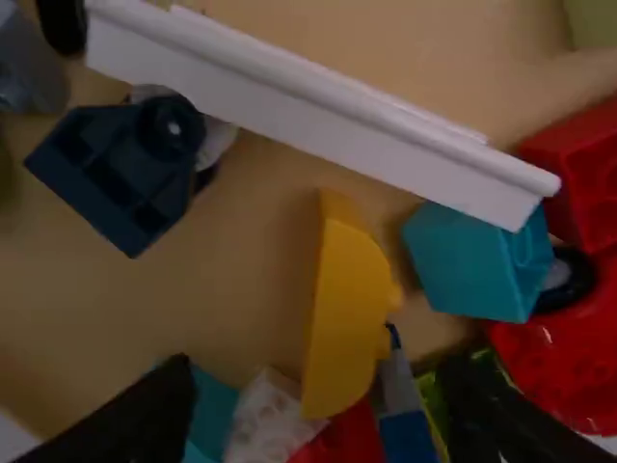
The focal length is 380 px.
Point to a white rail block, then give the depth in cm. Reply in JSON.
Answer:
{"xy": [308, 108], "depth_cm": 7.5}

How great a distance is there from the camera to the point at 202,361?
0.476 ft

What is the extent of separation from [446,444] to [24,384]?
0.528 ft

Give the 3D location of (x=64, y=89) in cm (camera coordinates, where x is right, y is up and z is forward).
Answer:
(-7.2, 4.2, 10.7)

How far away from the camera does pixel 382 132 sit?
7.7 centimetres

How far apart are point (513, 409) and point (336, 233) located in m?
0.051

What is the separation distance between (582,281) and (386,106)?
0.271 ft

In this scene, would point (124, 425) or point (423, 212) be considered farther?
point (423, 212)

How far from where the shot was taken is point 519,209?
83 mm

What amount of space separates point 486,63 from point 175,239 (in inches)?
4.37

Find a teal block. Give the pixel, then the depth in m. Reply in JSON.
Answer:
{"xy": [468, 258], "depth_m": 0.105}

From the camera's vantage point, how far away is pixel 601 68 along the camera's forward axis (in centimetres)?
10.9

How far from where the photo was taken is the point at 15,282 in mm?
132

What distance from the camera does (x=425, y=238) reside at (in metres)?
0.111

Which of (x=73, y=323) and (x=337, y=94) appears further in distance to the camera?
(x=73, y=323)

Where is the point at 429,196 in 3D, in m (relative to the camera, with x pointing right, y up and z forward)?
(0.025, 0.009, 0.083)

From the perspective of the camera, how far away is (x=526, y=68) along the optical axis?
0.358 feet

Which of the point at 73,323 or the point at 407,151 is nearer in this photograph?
the point at 407,151

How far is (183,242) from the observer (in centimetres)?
12.7

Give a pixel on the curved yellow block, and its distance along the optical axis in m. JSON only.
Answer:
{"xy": [346, 313], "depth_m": 0.101}
